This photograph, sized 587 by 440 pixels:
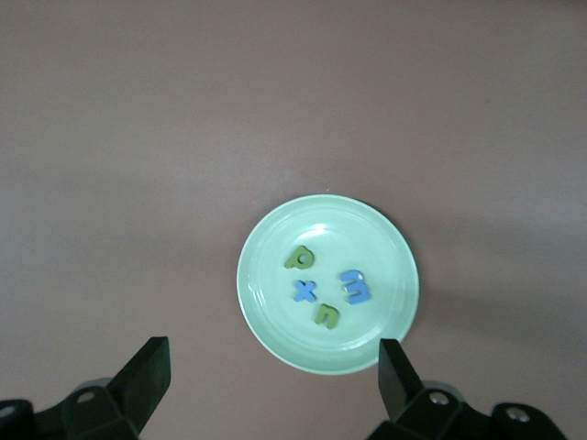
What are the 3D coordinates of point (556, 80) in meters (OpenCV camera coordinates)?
(0.263, -0.146, 0.357)

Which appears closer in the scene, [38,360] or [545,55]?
[545,55]

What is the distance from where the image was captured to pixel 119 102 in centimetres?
45.8

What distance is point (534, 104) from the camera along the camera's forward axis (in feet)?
1.19

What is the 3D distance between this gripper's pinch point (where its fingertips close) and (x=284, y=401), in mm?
309

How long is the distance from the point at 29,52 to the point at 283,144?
1.253ft

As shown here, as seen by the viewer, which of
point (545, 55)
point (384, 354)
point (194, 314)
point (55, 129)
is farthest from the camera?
point (55, 129)

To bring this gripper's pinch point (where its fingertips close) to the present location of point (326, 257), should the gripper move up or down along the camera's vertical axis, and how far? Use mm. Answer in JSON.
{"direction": "up", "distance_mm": 24}

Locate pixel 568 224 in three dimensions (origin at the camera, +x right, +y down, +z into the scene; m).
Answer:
(0.278, 0.000, 0.361)

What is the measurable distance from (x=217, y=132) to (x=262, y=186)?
8.7 centimetres

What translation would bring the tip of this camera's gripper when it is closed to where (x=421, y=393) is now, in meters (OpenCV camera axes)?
(0.049, -0.010, -0.056)

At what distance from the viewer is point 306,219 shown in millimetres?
405

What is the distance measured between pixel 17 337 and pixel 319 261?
0.46 metres

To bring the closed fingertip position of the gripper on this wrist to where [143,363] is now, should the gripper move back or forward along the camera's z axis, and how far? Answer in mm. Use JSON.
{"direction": "back", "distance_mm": 39}

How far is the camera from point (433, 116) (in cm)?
38.2

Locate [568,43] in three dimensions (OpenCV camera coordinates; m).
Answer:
(0.272, -0.181, 0.354)

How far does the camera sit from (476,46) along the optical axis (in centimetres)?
37.0

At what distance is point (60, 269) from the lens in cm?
48.7

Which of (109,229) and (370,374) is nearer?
(370,374)

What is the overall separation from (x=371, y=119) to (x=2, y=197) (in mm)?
518

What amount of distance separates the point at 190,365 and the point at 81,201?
0.26 meters

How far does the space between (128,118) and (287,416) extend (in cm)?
42.5

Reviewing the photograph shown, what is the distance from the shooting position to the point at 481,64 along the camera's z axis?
37.0 cm

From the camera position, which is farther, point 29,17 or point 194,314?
point 29,17

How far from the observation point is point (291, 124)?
0.41m

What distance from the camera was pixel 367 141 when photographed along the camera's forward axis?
0.40 metres

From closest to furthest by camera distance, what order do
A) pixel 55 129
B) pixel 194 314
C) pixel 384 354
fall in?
1. pixel 384 354
2. pixel 194 314
3. pixel 55 129
